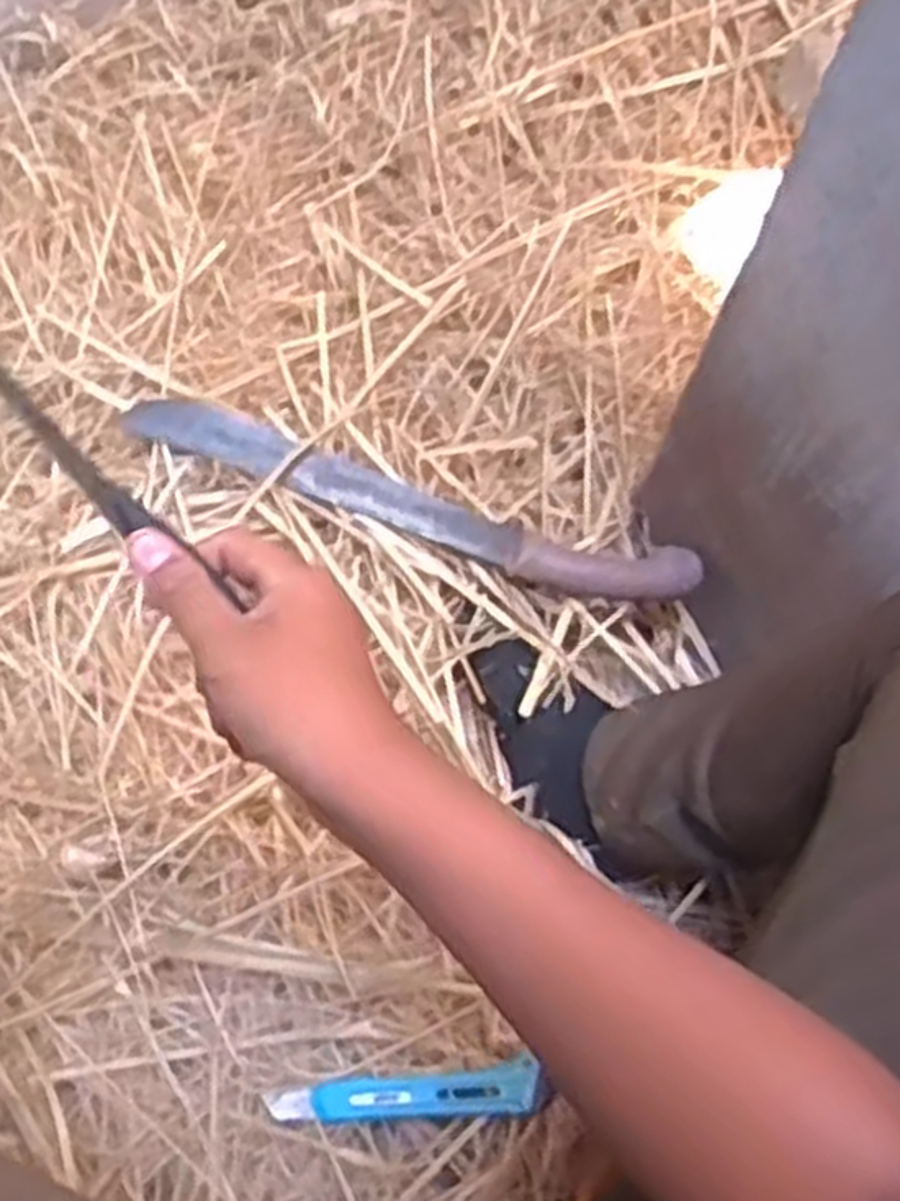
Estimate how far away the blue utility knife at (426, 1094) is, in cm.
71.3
